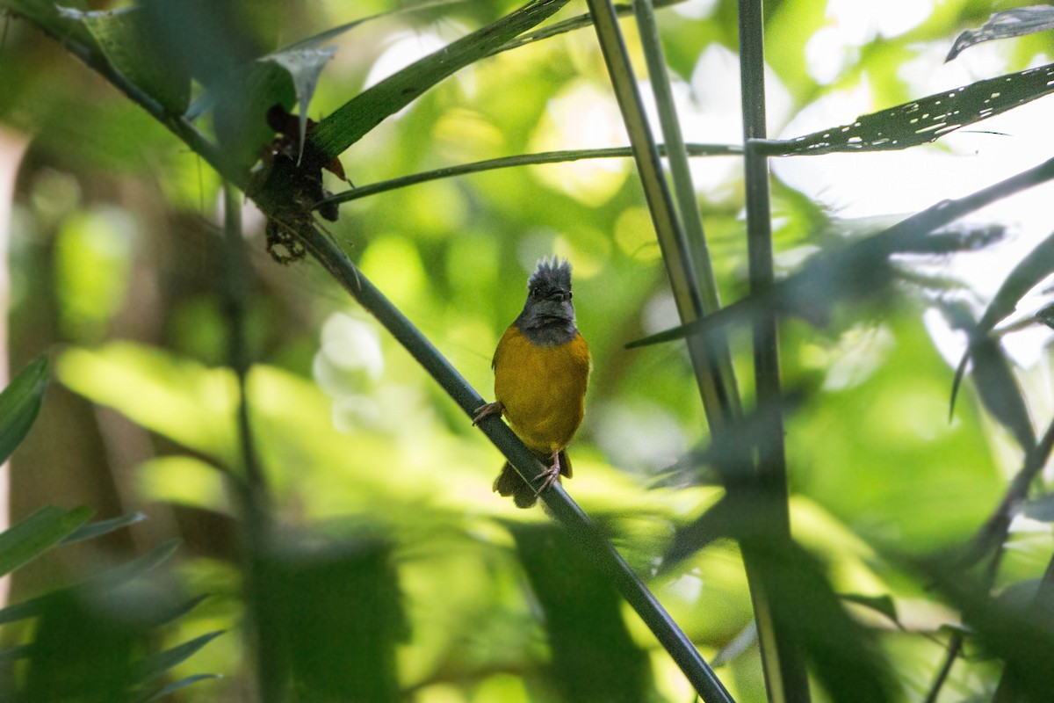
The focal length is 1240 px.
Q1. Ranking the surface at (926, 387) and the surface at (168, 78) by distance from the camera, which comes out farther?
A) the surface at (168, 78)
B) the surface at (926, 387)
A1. B) the surface at (926, 387)

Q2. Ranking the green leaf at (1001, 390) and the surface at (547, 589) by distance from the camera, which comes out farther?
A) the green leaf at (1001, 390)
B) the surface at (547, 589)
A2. A) the green leaf at (1001, 390)

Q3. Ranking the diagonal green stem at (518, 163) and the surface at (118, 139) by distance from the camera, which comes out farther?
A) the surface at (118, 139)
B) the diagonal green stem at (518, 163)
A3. A) the surface at (118, 139)

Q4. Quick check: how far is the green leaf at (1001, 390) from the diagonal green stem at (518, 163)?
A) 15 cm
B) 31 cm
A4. B) 31 cm

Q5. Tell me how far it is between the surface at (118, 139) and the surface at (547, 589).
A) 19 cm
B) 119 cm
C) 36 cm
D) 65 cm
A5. D) 65 cm

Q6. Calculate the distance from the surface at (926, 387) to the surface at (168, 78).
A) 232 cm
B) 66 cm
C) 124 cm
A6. B) 66 cm

